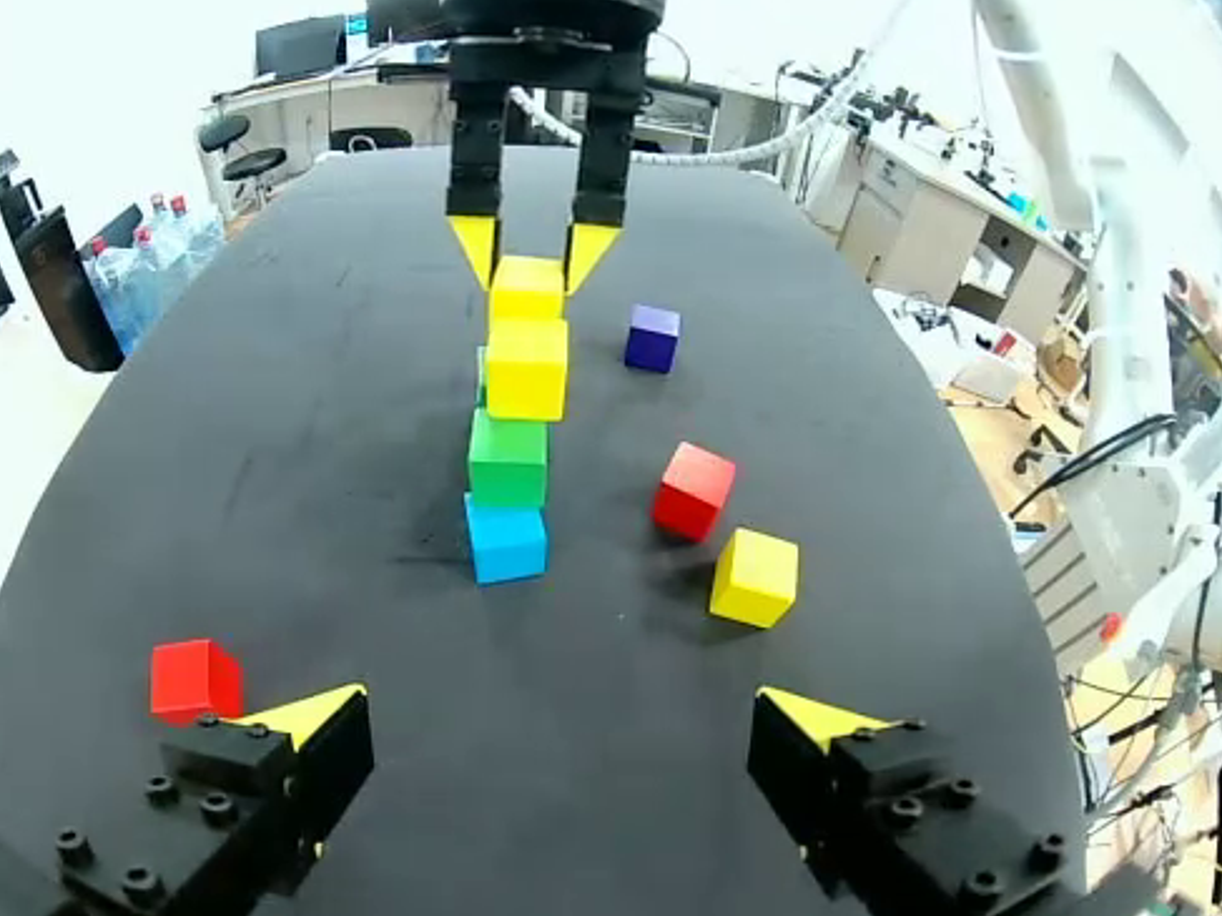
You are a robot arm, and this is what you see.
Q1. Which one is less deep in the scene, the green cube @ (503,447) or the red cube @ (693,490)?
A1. green cube

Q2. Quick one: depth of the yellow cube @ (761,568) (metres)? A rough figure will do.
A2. 0.21

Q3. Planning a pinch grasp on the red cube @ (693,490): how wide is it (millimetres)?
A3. 30

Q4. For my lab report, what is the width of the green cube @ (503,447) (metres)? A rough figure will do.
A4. 0.03

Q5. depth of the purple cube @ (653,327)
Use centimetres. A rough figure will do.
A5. 31

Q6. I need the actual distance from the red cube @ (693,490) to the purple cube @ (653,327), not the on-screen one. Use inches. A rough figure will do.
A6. 5

